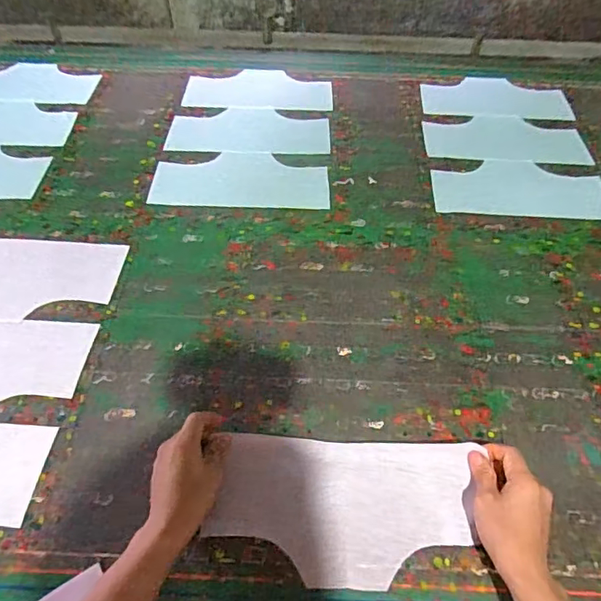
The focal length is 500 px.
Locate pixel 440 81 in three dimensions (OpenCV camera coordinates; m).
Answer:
(0.313, -0.489, 1.128)

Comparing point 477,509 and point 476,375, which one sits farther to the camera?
point 476,375

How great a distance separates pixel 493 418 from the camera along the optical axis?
0.620 meters

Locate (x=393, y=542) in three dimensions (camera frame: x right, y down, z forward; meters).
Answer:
(0.097, 0.254, 0.529)

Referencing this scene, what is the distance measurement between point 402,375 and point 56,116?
86.9 cm

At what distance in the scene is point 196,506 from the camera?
492 mm

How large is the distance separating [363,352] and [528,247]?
337 mm

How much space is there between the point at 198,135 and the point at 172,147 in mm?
59

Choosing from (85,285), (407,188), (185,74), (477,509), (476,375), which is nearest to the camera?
(477,509)

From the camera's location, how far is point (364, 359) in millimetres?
674

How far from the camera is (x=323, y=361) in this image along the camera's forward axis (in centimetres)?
67.2

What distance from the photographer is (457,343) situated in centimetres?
68.8

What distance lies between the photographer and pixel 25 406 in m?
0.628

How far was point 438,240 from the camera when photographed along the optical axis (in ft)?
2.660

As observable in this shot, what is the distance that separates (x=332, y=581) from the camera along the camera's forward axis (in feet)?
1.665

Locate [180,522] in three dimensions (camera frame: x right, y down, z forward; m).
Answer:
(-0.113, 0.209, 0.476)

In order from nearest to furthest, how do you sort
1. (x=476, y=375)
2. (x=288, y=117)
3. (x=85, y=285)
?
(x=476, y=375)
(x=85, y=285)
(x=288, y=117)

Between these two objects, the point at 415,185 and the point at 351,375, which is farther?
the point at 415,185

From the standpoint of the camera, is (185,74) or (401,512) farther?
(185,74)

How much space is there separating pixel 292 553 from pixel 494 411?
0.971 ft

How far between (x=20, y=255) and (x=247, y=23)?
126.2 cm

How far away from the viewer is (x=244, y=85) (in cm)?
109.9

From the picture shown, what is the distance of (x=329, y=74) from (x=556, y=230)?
0.595 metres
